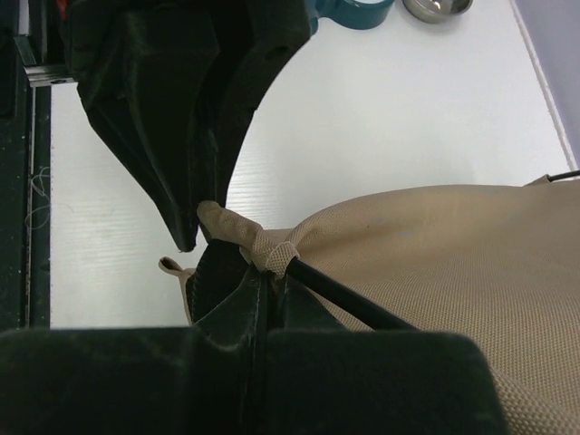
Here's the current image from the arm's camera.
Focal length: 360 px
Work out which of the surface at column 287, row 76 and the surface at column 91, row 84 is closer to the camera. Tell me briefly.
Answer:
Looks like the surface at column 91, row 84.
Please tell me the depth of the surface at column 294, row 306 as seen from the camera. No need to be exact. Answer in a sentence.
Answer:
It's 9 cm away.
For this image, is the camera closer to the surface at column 386, row 88 or not, when compared with the surface at column 165, row 245? Reply YES or NO.
Answer:
NO
